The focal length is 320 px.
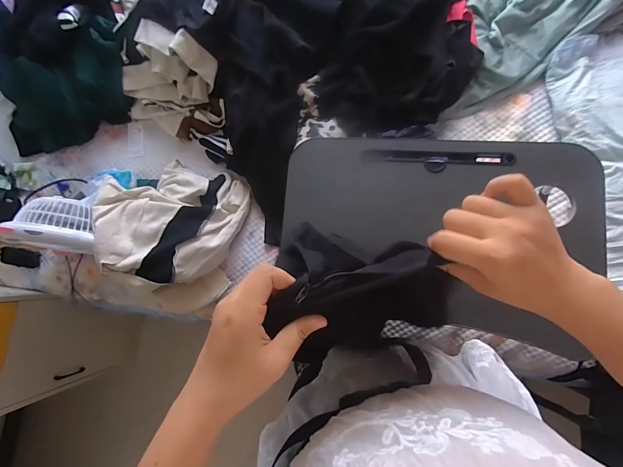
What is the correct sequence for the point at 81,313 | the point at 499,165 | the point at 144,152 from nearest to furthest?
the point at 499,165, the point at 144,152, the point at 81,313

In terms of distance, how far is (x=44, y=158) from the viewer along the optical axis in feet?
3.37

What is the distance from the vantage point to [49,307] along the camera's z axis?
105.4 centimetres

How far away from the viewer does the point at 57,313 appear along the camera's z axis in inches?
42.83

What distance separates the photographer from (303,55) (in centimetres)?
80.1

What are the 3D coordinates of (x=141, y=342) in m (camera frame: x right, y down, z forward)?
(-0.816, 0.526, 1.553)

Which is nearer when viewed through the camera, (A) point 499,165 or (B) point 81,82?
(A) point 499,165

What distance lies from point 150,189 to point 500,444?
37.89 inches

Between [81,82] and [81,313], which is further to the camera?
[81,313]

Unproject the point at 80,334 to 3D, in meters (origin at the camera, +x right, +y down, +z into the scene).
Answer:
(-0.854, 0.373, 1.195)

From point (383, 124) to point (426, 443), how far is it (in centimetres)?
75.8

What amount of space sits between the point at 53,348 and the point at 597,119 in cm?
174.2

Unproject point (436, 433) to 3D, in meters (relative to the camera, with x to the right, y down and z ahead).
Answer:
(0.094, 0.151, 0.243)

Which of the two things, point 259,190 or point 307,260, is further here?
point 259,190

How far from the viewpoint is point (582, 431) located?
75.7 centimetres

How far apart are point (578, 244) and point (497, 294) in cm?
49.2

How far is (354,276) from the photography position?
11.14 inches

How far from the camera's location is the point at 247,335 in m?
0.25

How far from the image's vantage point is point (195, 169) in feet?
3.29

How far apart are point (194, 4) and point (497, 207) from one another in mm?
913

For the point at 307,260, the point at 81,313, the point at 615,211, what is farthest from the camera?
the point at 81,313

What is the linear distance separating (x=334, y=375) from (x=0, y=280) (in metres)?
1.16

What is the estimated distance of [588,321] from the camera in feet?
0.86
